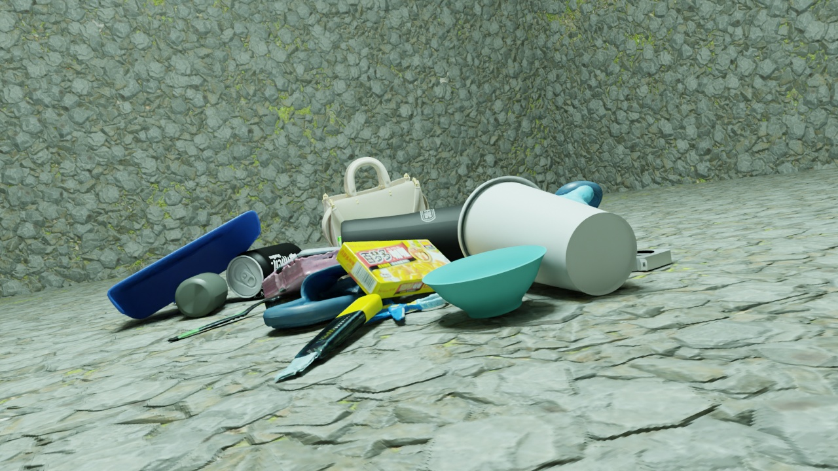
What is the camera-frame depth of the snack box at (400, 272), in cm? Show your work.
Edges: (340, 265), (450, 261)
Real size across the view ~ 13.2 cm
Size in the image = sqrt((450 - 340)**2 + (265 - 261)**2) = 110 px
Focal length ~ 600 px
Distance = focal length * real size / size in the image = 600 * 13.2 / 110 = 72.0 cm
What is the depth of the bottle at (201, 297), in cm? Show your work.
Edges: (174, 295), (227, 295)
Real size across the view ~ 8.0 cm
Size in the image = 227 - 174 = 53 px
Distance = focal length * real size / size in the image = 600 * 8.0 / 53 = 90.6 cm
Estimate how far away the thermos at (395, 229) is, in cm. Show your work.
Edges: (341, 238), (457, 233)
Real size across the view ~ 17.6 cm
Size in the image = sqrt((457 - 341)**2 + (238 - 233)**2) = 116 px
Distance = focal length * real size / size in the image = 600 * 17.6 / 116 = 91.0 cm
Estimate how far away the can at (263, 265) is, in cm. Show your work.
Edges: (288, 242), (239, 297)
Real size across the view ~ 12.7 cm
Size in the image = sqrt((288 - 239)**2 + (297 - 242)**2) = 74 px
Distance = focal length * real size / size in the image = 600 * 12.7 / 74 = 103.0 cm
